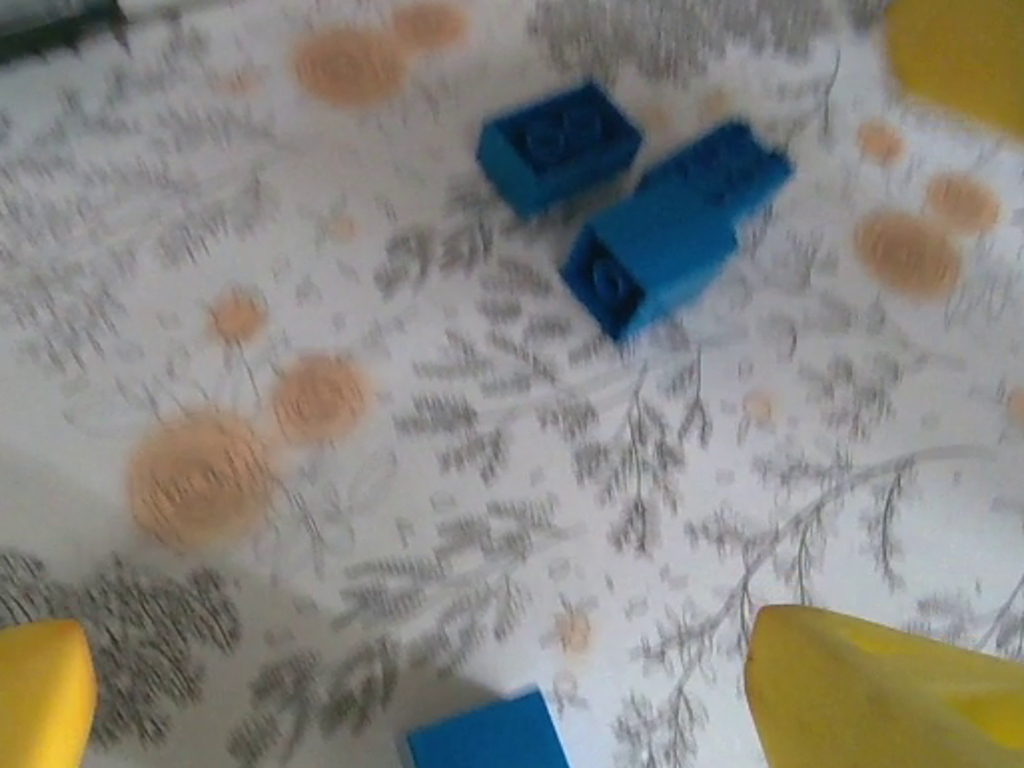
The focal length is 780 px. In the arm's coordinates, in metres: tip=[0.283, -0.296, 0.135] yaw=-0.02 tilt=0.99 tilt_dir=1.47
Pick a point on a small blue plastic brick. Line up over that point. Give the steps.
Small blue plastic brick: pixel (563, 146)
Spot straight below the gripper: (368, 742)
Error right in the picture ≈ 0.063 m
Error up in the picture ≈ 0.181 m
Picture right, in the arm's axes = (cos(yaw), sin(yaw)) = (cos(-0.02), sin(-0.02)) = (1.000, -0.020)
Picture up, in the arm's axes = (-sin(yaw), cos(yaw)) = (0.020, 1.000)
Move = error right × picture right + error up × picture up = 0.063 × (1.000, -0.020) + 0.181 × (0.020, 1.000) = (0.067, 0.180) m
Goal = tip + move = (0.283, -0.296) + (0.067, 0.180) = (0.350, -0.116) m
Length of the move = √(0.067² + 0.180²) = 0.192 m
Already lined up (within 0.02 m)? 0.192 ≥ 0.02, so no
